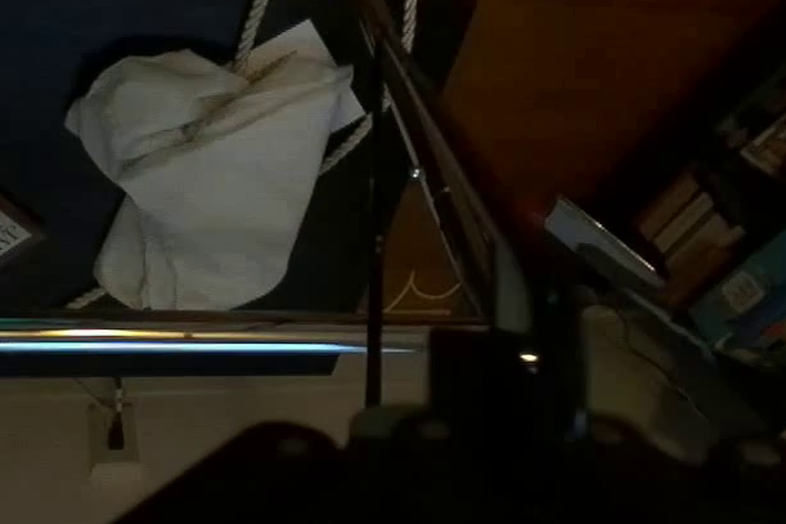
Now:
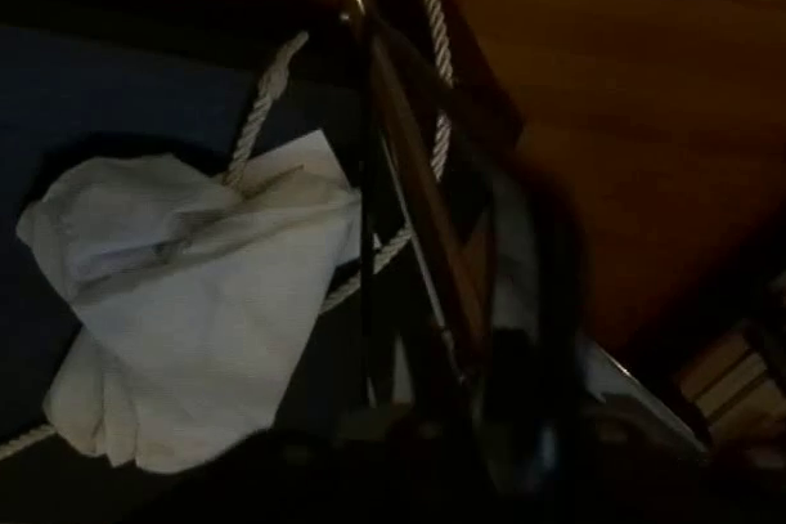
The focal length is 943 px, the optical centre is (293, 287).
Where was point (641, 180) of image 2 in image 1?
[596, 42]
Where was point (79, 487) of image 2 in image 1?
hidden
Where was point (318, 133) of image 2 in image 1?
[307, 22]
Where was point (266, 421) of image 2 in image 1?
[281, 268]
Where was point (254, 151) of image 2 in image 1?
[255, 41]
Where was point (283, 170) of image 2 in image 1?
[280, 56]
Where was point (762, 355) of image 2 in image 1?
[709, 193]
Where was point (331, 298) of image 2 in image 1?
[327, 161]
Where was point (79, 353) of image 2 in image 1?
[122, 223]
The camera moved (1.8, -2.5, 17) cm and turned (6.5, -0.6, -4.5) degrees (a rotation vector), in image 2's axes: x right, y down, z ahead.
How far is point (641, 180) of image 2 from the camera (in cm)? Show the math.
In image 1: (596, 42)
Lens distortion: small
Corrected for the turn = (596, 42) rotated by (-6.5, 0.6, 4.5) degrees = (614, 177)
Disparity in x = 614 - 641 = -27 px
Pixels from centre = 614 - 293 = 321 px
Depth = (focal length * move right - pixels from centre * move ahead) / disparity = (943 * 1.8 - 321 * 17) / (-27) = (1697.4 - 5457) / (-27) = -3759.6 / (-27) = 139.2 cm
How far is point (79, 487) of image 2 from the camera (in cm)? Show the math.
In image 1: hidden, so can't triangulate
Estimated depth ~ 93.0 cm
